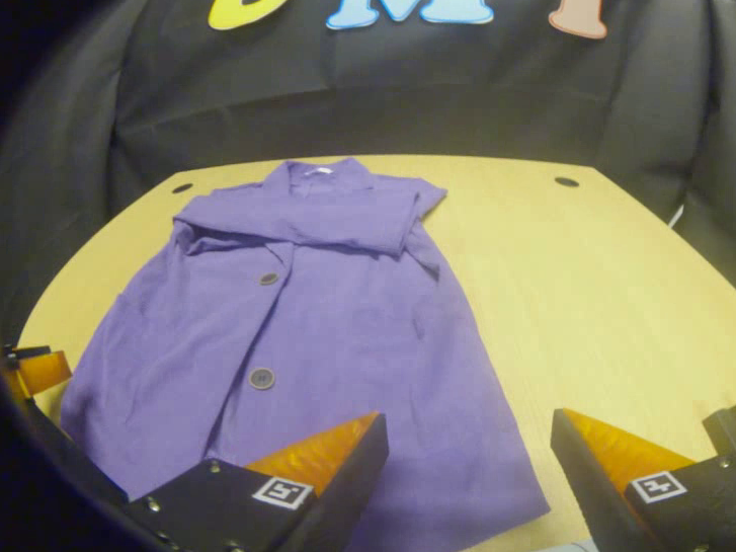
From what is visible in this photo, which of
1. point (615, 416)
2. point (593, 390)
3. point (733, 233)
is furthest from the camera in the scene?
point (733, 233)

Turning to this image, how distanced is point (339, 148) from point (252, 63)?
1.189ft

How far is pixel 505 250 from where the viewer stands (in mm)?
343

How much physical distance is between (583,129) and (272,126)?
74.4 cm

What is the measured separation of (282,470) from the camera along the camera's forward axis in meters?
0.092

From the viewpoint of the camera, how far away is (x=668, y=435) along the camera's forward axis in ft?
0.419

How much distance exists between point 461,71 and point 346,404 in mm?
697

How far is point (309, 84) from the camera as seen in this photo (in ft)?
2.037

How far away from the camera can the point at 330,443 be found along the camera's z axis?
0.378ft

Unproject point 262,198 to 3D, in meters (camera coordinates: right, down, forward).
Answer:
(-0.173, -0.134, 0.484)

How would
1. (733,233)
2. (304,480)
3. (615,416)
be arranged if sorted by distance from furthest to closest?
1. (733,233)
2. (615,416)
3. (304,480)

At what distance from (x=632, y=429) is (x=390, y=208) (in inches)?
14.17

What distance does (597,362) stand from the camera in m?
0.200

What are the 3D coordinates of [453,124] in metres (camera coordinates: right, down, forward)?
(0.165, -0.381, 0.625)

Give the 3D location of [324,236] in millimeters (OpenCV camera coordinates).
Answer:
(-49, -48, 352)

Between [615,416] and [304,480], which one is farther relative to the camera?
[615,416]

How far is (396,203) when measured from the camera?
0.400 m

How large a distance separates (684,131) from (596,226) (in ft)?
1.544

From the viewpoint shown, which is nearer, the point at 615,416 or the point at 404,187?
the point at 615,416

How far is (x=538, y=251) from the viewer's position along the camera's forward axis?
1.106 feet

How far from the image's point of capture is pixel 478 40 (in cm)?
47.6

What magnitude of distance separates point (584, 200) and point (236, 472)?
602 millimetres
